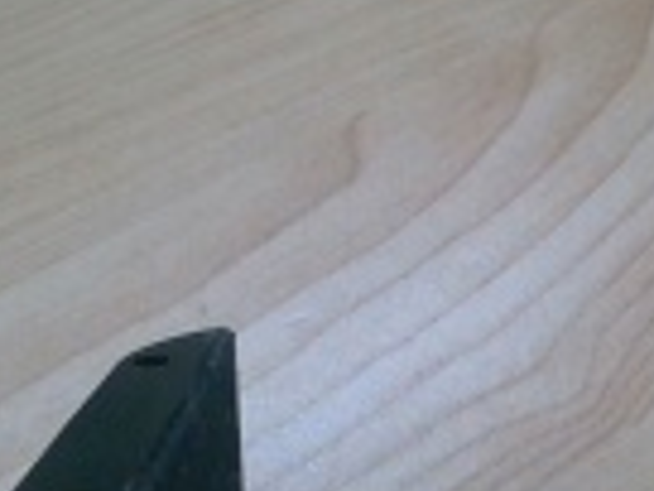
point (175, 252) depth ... 19cm
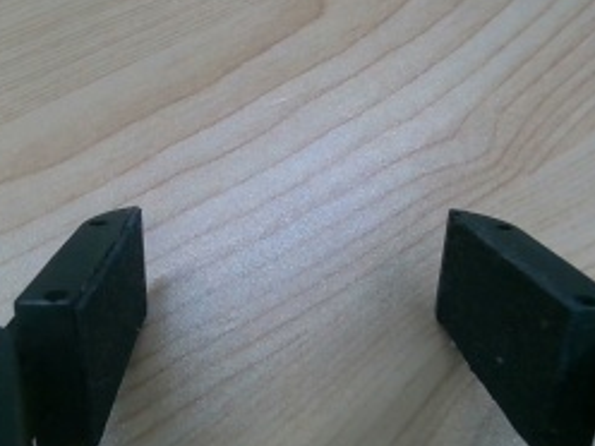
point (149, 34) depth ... 14cm
